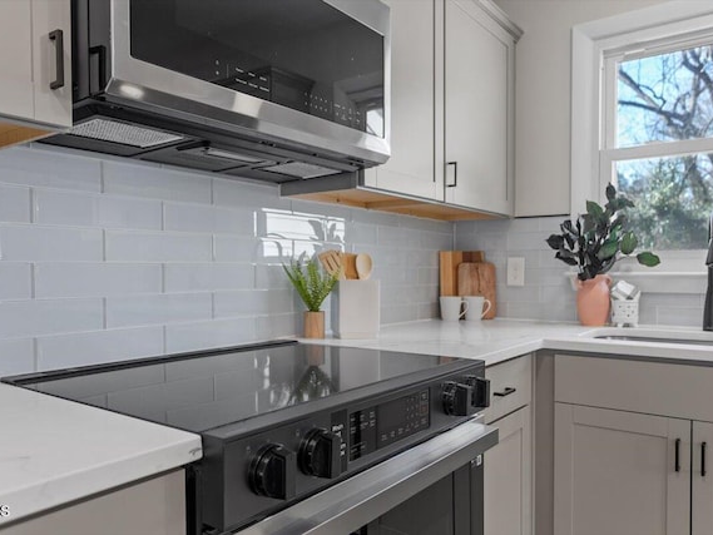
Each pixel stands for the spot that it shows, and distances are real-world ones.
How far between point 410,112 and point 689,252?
1291 mm

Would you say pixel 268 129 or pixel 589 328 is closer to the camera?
pixel 268 129

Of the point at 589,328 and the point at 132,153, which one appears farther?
the point at 589,328

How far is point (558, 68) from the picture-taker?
249cm

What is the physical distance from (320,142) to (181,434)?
0.80m

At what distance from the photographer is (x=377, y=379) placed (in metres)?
1.13

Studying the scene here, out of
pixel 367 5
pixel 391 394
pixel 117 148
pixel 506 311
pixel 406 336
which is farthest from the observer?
pixel 506 311

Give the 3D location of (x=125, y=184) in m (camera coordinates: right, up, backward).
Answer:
(-0.55, 0.20, -1.37)

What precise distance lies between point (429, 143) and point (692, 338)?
3.91 ft

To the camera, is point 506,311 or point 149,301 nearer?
point 149,301

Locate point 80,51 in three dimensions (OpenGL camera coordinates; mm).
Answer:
(-461, 361, -968)

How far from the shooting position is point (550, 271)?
97.8 inches

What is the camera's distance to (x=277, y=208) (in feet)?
5.83

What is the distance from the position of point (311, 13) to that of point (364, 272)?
855 millimetres

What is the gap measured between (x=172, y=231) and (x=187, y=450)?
33.3 inches

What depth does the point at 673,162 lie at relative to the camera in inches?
90.8

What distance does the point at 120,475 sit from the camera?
65cm

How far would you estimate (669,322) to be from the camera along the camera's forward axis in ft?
7.27

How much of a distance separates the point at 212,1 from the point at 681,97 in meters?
2.00

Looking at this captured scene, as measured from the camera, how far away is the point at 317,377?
1.16m

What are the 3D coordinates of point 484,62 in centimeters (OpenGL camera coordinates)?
(52, 83, -230)

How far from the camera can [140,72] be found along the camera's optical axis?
3.22 ft

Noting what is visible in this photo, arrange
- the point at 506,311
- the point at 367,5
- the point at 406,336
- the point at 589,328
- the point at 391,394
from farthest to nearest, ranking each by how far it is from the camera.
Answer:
the point at 506,311
the point at 589,328
the point at 406,336
the point at 367,5
the point at 391,394
